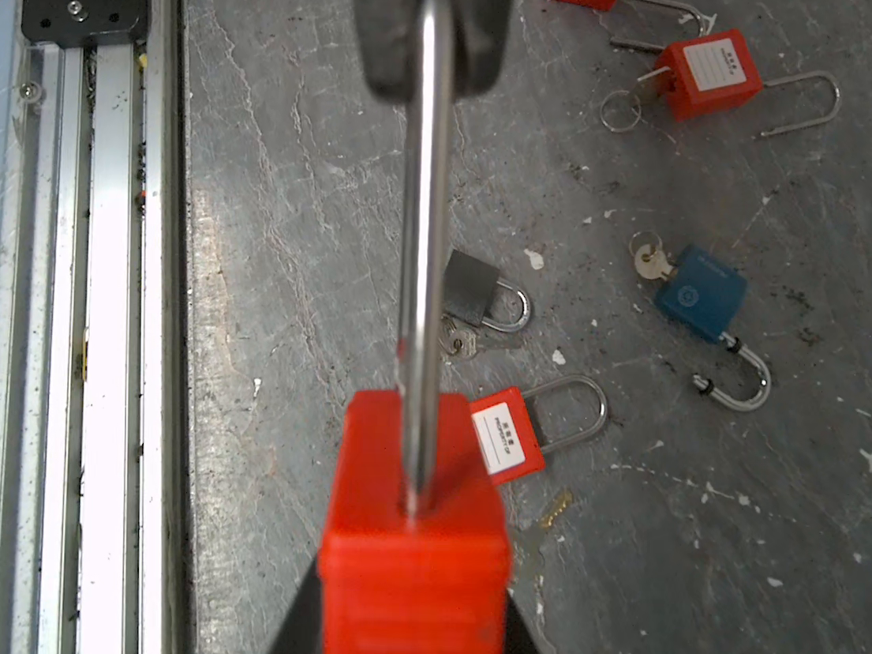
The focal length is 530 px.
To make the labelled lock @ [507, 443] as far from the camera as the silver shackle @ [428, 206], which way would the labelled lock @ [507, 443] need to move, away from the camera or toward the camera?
toward the camera

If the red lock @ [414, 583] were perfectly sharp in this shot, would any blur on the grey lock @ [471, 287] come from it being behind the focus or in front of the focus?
behind the focus

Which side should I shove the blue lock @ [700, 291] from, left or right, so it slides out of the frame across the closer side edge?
left

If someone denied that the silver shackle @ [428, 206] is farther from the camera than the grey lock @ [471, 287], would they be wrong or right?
right

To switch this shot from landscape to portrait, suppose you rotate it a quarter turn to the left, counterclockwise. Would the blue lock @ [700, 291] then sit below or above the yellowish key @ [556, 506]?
above

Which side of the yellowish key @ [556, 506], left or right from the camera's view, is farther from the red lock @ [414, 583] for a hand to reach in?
right

